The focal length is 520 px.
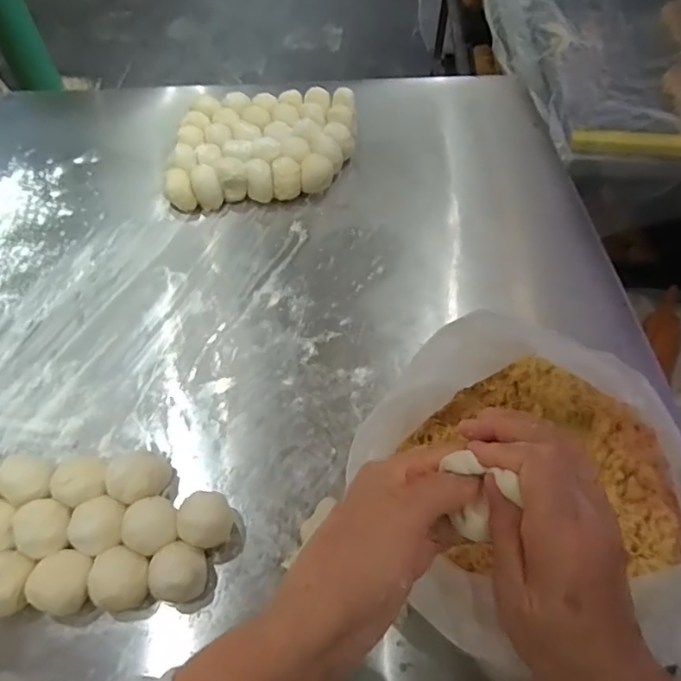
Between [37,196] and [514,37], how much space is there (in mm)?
836

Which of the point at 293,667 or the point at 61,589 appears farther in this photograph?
the point at 61,589

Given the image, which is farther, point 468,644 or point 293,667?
point 468,644

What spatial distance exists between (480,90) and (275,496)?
2.141 feet

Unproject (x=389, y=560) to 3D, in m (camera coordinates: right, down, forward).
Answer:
(0.023, 0.105, 0.248)

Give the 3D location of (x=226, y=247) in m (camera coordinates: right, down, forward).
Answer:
(-0.134, -0.110, 0.614)

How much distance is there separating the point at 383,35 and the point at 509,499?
2440 millimetres

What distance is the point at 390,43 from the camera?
7.329ft

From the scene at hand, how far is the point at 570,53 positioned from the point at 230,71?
5.609 ft

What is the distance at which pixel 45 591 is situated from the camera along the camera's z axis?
380 millimetres

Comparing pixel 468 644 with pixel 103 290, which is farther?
pixel 103 290

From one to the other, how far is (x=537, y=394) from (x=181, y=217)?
0.459 metres

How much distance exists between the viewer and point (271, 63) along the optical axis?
224.3cm

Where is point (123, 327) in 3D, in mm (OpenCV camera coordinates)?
(-227, -14, 548)

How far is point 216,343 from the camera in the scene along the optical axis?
544 mm

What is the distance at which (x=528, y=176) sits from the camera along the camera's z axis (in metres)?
0.696

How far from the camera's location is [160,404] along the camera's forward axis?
19.69 inches

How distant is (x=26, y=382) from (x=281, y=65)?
2129 mm

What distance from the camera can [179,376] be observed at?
51.8cm

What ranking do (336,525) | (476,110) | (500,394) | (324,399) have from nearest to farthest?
(336,525) < (500,394) < (324,399) < (476,110)

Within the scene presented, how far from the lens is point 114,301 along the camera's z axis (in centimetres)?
56.8

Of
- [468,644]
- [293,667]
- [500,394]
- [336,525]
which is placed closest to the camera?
[293,667]

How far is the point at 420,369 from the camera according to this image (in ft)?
1.188
